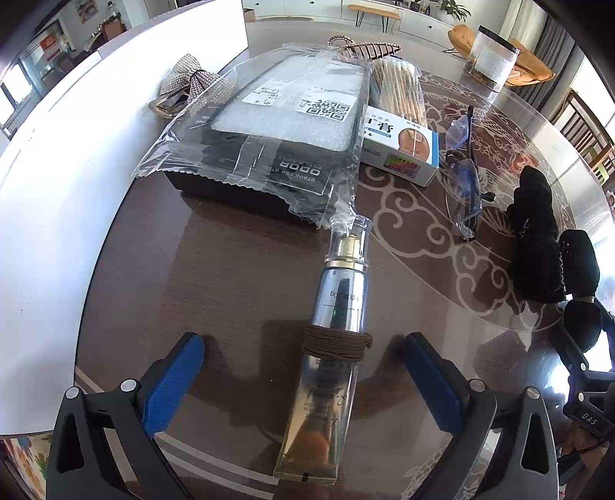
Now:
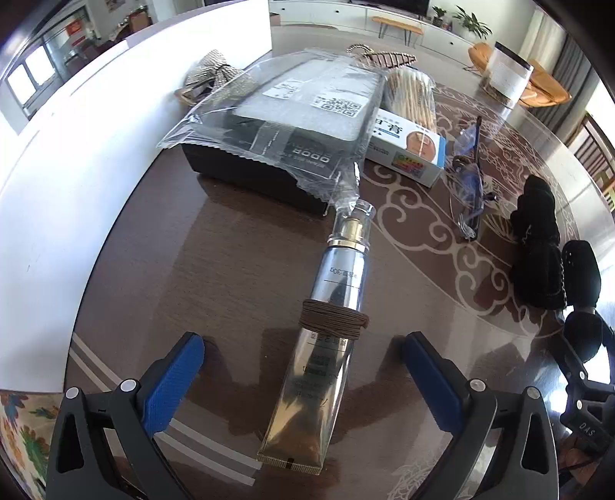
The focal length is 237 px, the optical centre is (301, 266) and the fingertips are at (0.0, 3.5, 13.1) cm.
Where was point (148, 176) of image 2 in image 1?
[130, 196]
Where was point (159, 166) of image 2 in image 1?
[140, 185]
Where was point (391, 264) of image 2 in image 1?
[390, 273]
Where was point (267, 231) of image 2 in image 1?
[259, 248]
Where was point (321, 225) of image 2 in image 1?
[315, 238]
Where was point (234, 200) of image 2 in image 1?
[221, 217]
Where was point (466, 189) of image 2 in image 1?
[462, 185]
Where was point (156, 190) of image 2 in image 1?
[140, 211]
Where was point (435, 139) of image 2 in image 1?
[428, 135]
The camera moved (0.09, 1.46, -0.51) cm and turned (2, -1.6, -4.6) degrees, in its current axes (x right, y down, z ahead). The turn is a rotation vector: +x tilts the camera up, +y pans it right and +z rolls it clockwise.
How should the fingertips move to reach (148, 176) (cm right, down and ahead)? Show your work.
Match in image 1: (130, 196)
Lens distortion: too large to triangulate
Depth by eye ≈ 16.9 cm
Right of the camera ≈ -13.8 cm
Down from the camera ≈ -8.1 cm
Offset = (right, down, depth) - fingertips = (-13.8, -8.1, 16.9) - (0.0, 3.5, 13.1) = (-13.8, -11.6, 3.8) cm
Would closing now pinch that exact spot? no
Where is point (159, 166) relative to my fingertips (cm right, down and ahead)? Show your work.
Match in image 1: (140, 185)
Lens distortion: significant, but it mostly cancels in the depth
Corrected for the turn = (140, 185) rotated by (-2, 1.6, 4.6) degrees = (158, 184)
Disparity in y = 184 - 166 = 18 px
Pixels from centre = 184 - 266 = -82 px
Depth = (focal length × move down - pixels from centre × move ahead) / disparity = (237 × 1.46 - (-82) × (-0.51)) / 18 = (346.02 - 41.82) / 18 = 304.2 / 18 = 16.9 cm
Right of the camera ≈ -12.6 cm
Down from the camera ≈ -8.8 cm
Offset = (right, down, depth) - fingertips = (-12.6, -8.8, 16.9) - (0.0, 3.5, 13.1) = (-12.6, -12.3, 3.8) cm
Would closing now pinch that exact spot? no
